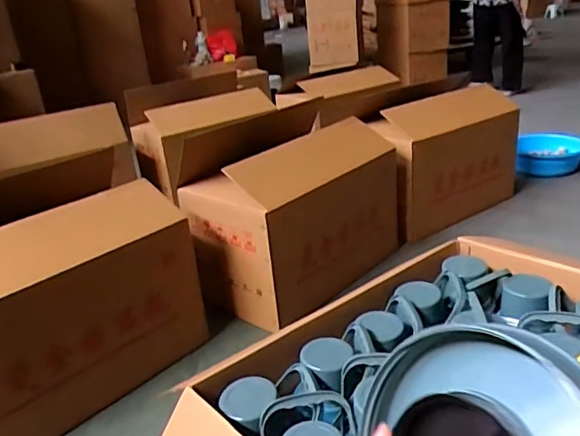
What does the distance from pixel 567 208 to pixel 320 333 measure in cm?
169.1

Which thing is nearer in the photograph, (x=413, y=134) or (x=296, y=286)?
(x=296, y=286)

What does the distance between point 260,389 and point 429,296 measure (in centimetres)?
36.0

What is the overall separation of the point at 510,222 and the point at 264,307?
1145 mm

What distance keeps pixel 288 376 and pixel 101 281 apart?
608 millimetres

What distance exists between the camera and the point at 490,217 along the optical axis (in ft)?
6.964

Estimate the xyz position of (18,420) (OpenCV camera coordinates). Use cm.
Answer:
(-59.7, 44.5, 114.9)

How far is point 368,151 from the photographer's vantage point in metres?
1.727

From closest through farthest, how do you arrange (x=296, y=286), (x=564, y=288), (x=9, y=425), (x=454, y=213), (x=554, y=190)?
(x=564, y=288) → (x=9, y=425) → (x=296, y=286) → (x=454, y=213) → (x=554, y=190)

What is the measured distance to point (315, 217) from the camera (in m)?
1.551

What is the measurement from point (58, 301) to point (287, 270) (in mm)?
606

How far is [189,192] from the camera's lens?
158.4 centimetres

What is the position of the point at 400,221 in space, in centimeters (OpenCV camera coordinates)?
(40.8, 1.4, 192.2)

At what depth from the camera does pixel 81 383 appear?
126.8 cm

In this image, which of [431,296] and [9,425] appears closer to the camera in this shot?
[431,296]

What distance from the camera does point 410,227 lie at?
1.954 m

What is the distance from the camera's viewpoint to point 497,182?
2167 mm

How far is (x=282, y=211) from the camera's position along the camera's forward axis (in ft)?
4.742

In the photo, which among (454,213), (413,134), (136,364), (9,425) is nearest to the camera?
(9,425)

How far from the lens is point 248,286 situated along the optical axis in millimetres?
1540

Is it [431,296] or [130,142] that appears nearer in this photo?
[431,296]

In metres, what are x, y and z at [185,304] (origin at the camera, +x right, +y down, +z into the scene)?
(-0.290, 0.242, 1.455)

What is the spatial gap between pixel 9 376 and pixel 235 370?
612 mm
